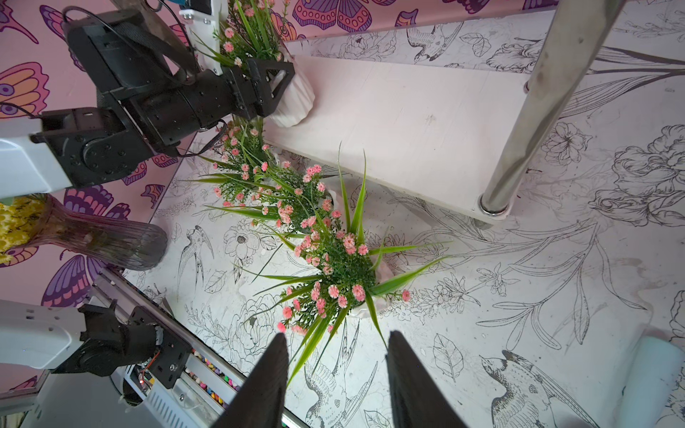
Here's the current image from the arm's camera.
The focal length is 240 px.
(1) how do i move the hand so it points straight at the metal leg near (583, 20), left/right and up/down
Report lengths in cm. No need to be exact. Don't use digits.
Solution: eleven centimetres right; eleven centimetres up
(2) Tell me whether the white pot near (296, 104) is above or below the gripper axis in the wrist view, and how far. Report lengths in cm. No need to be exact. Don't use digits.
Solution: five centimetres up
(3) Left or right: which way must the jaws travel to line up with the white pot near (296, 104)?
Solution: left
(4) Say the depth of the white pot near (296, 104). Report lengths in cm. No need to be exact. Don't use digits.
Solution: forty-three centimetres
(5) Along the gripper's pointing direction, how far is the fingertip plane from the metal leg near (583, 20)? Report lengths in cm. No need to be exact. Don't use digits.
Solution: seven centimetres
